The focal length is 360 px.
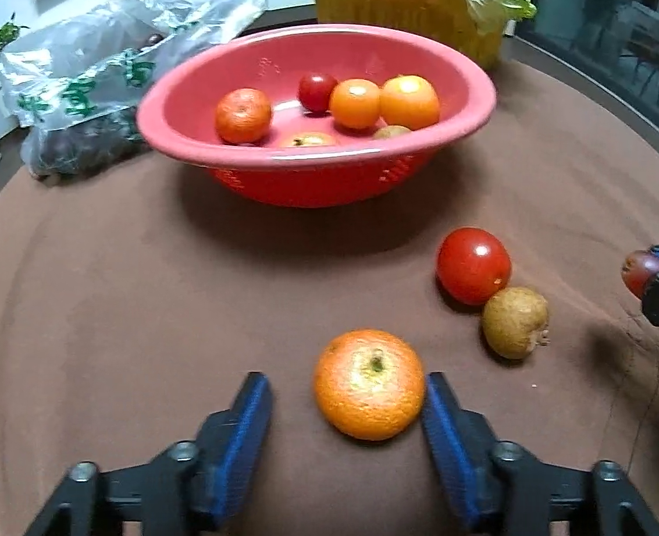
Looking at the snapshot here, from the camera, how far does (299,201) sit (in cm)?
16.7

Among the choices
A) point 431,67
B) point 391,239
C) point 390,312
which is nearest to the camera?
point 390,312

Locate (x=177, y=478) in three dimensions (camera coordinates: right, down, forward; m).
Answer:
(-0.034, 0.045, 0.064)

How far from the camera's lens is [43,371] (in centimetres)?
13.2

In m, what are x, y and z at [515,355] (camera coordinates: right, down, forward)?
(0.070, 0.033, 0.121)

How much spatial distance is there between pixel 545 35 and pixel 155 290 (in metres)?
2.914

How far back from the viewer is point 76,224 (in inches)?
7.65

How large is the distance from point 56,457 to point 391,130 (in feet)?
0.779

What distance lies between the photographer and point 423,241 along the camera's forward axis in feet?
0.557

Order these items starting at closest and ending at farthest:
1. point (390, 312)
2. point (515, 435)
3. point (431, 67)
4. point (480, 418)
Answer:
point (480, 418) → point (515, 435) → point (390, 312) → point (431, 67)

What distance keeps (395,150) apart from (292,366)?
0.088 m

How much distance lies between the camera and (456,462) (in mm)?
75

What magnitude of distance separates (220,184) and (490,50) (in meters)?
0.295

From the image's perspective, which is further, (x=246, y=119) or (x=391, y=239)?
(x=246, y=119)

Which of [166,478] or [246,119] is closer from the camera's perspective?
[166,478]

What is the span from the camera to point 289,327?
145 millimetres

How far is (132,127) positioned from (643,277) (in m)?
0.304

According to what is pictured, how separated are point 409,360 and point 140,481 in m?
0.086

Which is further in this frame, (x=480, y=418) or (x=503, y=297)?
(x=503, y=297)

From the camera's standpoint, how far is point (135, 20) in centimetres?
27.5

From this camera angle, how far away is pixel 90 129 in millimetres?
202

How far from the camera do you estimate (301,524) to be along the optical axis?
98mm

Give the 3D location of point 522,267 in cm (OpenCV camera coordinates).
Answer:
(9.4, -0.1, 15.7)
